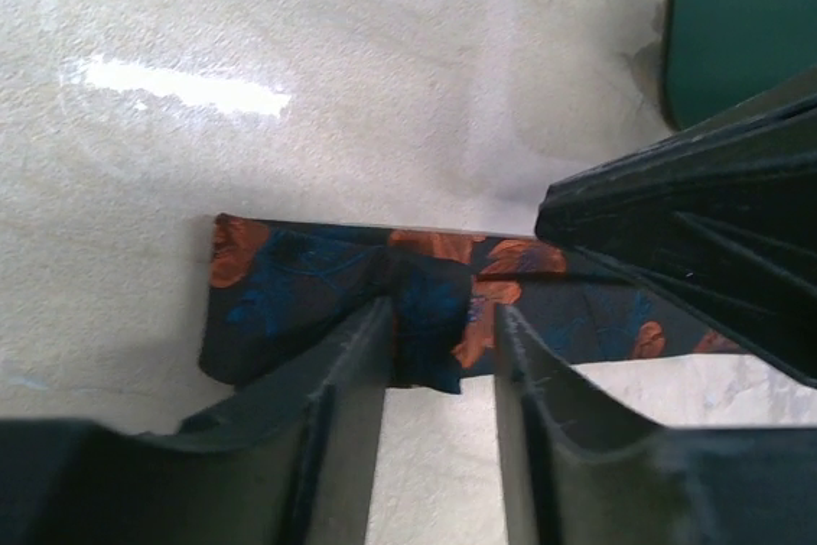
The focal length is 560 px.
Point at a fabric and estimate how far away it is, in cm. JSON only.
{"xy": [286, 281], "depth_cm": 12.9}
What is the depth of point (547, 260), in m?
0.195
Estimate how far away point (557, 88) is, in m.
0.206
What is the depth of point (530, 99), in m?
0.197
